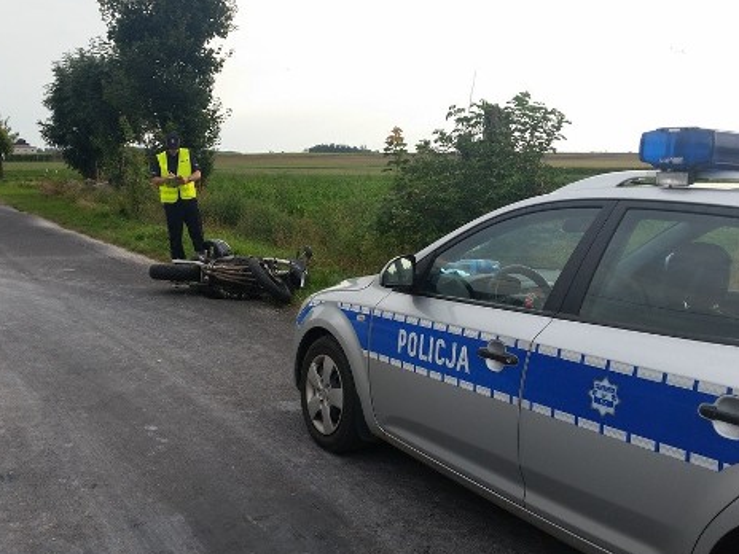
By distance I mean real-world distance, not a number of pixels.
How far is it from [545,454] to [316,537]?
1128 millimetres

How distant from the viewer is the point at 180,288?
9492mm

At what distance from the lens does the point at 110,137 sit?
23.5 m

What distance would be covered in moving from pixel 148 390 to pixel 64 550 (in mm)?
2216

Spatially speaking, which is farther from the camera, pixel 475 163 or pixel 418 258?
pixel 475 163

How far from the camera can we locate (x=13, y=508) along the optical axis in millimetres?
3511

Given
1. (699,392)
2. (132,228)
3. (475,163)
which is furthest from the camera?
(132,228)

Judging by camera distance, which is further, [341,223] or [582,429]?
[341,223]

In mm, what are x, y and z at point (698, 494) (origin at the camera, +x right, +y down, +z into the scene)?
(1003, 664, 2342)

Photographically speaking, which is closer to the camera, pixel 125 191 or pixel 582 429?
pixel 582 429

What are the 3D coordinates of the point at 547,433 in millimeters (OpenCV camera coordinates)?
(664, 587, 2847)

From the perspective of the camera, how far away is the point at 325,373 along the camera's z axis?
4.33 m

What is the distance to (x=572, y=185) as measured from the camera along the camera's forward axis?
3.36 metres

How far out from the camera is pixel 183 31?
20.7 metres

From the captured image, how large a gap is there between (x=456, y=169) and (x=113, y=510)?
18.3ft

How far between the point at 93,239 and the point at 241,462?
12.1 meters

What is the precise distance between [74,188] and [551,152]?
24.1 metres

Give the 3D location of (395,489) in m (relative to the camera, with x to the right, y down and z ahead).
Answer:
(0.13, 1.09, 3.88)

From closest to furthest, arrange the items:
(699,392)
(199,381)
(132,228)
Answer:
1. (699,392)
2. (199,381)
3. (132,228)

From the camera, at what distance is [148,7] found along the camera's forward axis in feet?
68.5

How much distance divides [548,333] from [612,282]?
0.30m

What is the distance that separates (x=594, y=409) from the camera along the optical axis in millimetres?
2653

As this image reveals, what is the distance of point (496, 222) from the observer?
3.51 meters
